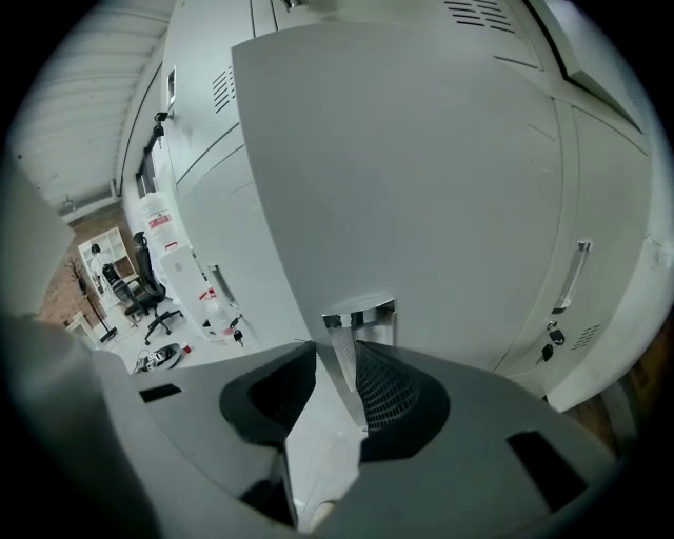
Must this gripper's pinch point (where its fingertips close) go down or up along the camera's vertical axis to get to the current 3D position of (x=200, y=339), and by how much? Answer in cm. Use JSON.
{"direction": "down", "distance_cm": 64.3}

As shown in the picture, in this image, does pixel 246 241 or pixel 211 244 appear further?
pixel 211 244

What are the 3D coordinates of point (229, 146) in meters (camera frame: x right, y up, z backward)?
(-0.136, 0.153, -0.150)

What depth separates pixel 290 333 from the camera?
0.948ft

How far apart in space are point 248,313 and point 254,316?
19 millimetres

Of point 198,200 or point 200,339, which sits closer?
point 198,200

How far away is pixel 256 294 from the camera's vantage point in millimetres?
264

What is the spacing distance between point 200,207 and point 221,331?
110.0 cm

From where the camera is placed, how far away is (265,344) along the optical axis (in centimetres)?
35.8

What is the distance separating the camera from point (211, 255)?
0.859 feet

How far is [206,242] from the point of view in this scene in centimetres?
25.0

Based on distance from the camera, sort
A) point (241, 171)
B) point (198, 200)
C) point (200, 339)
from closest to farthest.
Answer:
1. point (241, 171)
2. point (198, 200)
3. point (200, 339)

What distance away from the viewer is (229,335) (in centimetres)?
96.7

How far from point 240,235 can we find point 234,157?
0.107 metres

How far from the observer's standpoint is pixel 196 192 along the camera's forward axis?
0.202 m

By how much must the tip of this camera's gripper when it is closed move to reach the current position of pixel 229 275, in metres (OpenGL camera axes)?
(-0.197, 0.039, -0.163)

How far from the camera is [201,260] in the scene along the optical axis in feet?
0.936

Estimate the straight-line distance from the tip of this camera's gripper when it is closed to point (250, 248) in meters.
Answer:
0.182

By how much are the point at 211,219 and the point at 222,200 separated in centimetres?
5.3

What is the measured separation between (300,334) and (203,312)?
1.368m

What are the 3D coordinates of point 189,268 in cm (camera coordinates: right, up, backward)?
(-121.6, -1.0, -103.7)

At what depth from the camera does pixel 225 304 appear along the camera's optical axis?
1.090 feet

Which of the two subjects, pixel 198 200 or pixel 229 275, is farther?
pixel 229 275

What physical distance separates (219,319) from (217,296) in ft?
2.775

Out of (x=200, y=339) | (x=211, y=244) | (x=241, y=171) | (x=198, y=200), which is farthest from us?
(x=200, y=339)

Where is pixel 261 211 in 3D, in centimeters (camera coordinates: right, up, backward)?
(-9.2, 7.0, -18.0)
